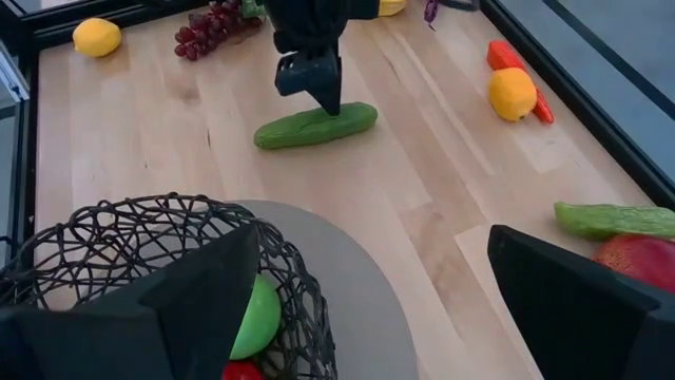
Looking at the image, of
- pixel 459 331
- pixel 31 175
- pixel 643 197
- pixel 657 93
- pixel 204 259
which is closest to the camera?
pixel 204 259

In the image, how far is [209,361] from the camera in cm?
8.3

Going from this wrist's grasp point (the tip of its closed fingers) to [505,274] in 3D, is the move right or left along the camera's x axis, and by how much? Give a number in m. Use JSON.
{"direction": "right", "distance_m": 0.038}

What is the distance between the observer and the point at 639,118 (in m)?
1.519

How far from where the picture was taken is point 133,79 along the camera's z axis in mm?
527

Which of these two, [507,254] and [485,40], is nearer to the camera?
[507,254]

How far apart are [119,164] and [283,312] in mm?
310

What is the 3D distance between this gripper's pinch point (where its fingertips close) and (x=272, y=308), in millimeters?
223

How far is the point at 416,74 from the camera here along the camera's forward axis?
512 mm

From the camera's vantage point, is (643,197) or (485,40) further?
(485,40)

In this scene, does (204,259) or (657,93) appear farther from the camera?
(657,93)

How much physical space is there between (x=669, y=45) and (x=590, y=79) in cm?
50.4

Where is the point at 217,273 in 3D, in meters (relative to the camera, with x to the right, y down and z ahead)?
(-0.029, 0.021, 0.084)

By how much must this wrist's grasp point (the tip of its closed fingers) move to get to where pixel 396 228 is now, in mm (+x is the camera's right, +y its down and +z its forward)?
(61, 30, 296)

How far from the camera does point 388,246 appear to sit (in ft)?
1.297

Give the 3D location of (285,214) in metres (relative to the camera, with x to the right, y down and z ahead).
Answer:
(-0.062, 0.033, 0.417)

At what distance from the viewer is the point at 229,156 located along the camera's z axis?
0.458 m

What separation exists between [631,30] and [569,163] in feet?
6.585

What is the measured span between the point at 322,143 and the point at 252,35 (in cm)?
24.8

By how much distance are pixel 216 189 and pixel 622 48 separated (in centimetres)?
218.7

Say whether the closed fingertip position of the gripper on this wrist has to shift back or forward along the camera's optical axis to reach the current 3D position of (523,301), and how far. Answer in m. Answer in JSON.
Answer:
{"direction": "back", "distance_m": 0.020}

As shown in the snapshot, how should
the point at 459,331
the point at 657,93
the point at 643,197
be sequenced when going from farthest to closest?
1. the point at 657,93
2. the point at 643,197
3. the point at 459,331

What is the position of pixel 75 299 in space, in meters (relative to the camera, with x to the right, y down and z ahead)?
(-0.293, 0.126, 0.379)

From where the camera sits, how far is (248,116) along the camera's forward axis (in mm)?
487

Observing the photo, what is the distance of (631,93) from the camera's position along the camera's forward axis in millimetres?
1587

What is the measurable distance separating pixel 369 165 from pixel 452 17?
0.320 metres

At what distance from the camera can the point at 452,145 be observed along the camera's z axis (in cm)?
45.3
